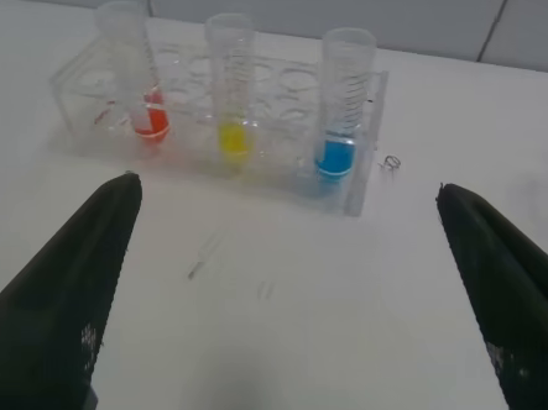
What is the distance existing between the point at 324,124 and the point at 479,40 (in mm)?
284

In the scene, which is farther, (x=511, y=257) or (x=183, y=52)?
(x=183, y=52)

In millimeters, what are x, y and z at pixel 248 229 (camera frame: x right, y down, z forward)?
(-19, 18, 296)

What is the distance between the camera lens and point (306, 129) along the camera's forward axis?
292mm

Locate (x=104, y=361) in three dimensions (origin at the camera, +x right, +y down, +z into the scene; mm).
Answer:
(-100, 92, 230)

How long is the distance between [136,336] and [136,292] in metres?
0.031

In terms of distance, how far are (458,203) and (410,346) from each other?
0.156 meters

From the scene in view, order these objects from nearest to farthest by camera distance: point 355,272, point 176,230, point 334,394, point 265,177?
1. point 334,394
2. point 355,272
3. point 176,230
4. point 265,177

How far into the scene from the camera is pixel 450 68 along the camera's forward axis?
0.446m

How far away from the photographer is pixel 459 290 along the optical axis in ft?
0.871

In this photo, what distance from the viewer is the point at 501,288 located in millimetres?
92

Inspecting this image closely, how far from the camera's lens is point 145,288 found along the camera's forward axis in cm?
26.2

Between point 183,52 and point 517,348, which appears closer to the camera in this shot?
point 517,348

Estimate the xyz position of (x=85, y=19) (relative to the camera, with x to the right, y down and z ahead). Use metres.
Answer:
(-0.251, -0.248, 0.524)

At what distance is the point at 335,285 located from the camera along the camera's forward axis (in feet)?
0.873

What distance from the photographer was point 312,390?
0.222 metres

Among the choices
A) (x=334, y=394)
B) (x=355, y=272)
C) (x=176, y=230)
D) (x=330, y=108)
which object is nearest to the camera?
(x=334, y=394)

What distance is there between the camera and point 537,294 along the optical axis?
8.4cm

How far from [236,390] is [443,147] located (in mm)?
268

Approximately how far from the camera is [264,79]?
42.6 centimetres

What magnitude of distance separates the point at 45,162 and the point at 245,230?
196 millimetres

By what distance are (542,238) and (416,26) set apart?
0.268 meters
